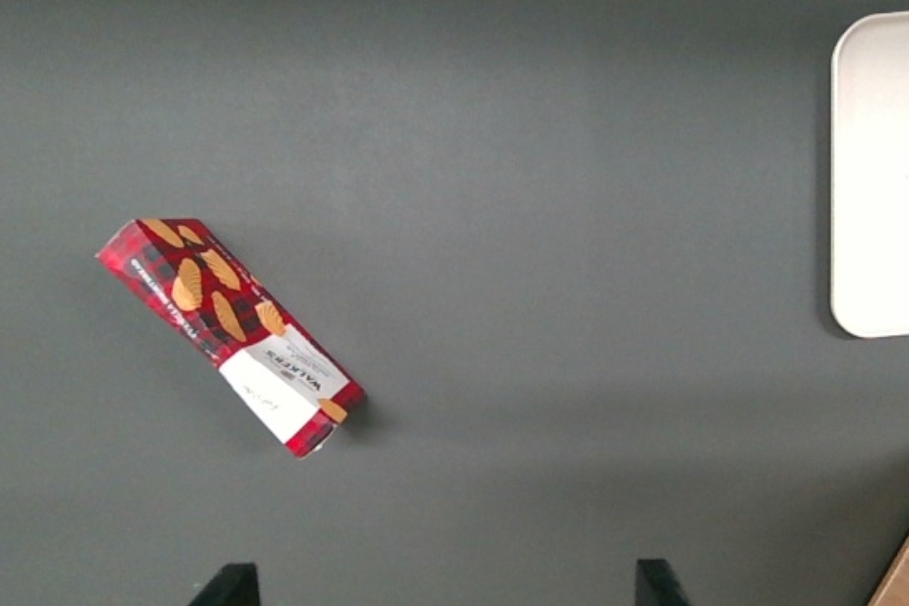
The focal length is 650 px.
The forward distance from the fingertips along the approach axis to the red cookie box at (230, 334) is 33 cm.
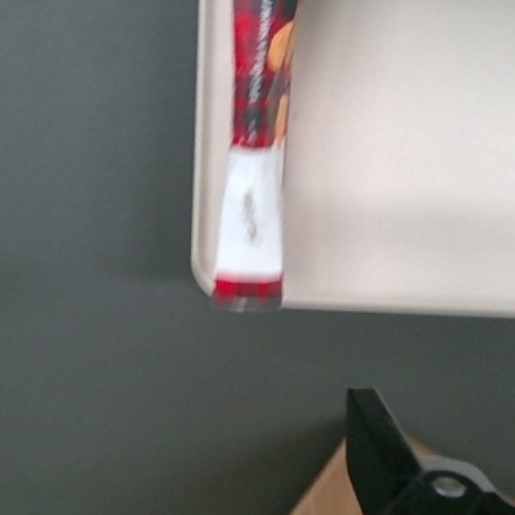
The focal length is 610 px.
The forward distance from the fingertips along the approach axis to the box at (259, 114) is 18 cm.
